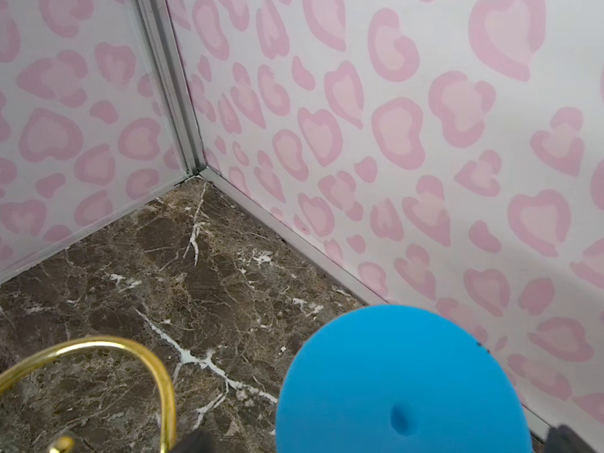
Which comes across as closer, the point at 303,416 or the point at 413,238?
the point at 303,416

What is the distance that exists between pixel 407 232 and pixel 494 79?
20.2cm

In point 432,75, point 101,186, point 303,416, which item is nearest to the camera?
point 303,416

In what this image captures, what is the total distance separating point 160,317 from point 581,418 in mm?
534

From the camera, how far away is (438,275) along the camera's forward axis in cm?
43.2

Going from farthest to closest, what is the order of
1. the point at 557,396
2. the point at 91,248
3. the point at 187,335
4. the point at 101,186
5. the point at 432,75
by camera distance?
the point at 101,186
the point at 91,248
the point at 187,335
the point at 557,396
the point at 432,75

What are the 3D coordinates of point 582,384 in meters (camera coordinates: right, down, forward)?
(0.305, 0.162, 0.345)

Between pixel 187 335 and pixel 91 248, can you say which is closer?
pixel 187 335

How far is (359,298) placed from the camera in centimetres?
53.7

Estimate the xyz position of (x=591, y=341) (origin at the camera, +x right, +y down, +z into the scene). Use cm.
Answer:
(28.7, 10.7, 31.5)

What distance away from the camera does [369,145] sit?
0.415m

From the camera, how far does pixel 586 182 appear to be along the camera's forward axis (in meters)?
0.257

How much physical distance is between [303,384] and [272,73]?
0.430 metres

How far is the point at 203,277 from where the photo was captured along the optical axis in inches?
22.23

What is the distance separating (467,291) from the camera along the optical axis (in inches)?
16.09

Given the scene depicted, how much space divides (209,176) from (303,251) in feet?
0.792

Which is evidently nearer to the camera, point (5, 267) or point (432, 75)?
point (432, 75)

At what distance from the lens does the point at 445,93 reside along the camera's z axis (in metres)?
0.315

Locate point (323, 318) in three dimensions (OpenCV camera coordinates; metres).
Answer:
(0.034, 0.118, 0.510)

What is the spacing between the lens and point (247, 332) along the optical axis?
0.505m

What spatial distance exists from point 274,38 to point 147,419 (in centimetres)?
42.3

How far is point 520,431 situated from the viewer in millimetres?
97

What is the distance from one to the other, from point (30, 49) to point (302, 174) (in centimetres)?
34.9
